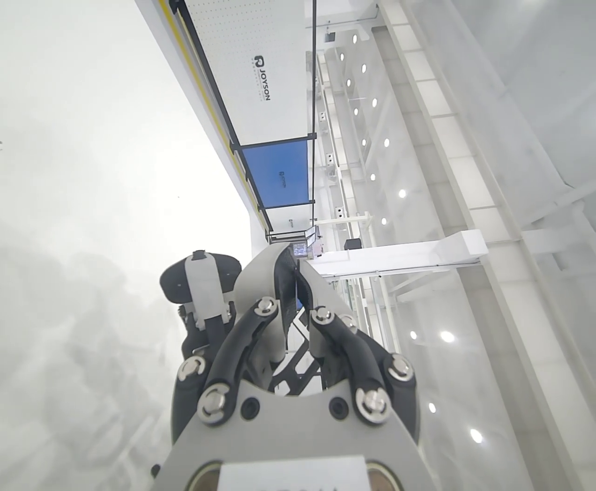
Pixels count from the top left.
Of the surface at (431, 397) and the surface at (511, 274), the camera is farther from the surface at (431, 397).
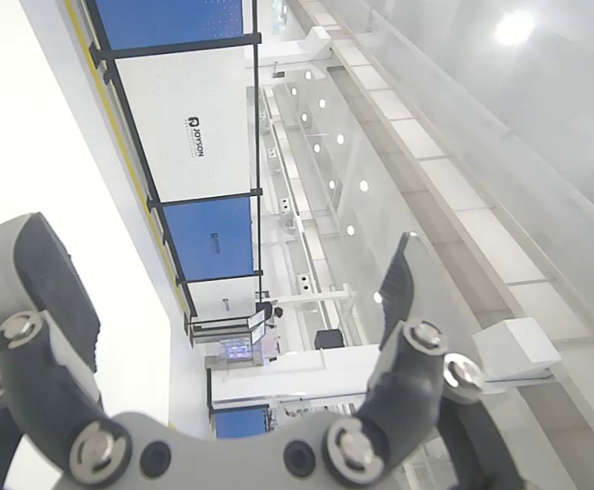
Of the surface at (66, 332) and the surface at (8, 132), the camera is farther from the surface at (8, 132).
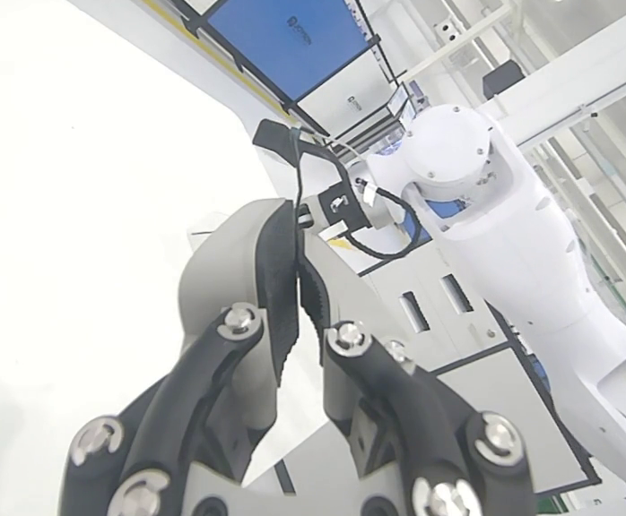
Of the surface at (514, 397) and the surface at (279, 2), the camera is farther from the surface at (279, 2).
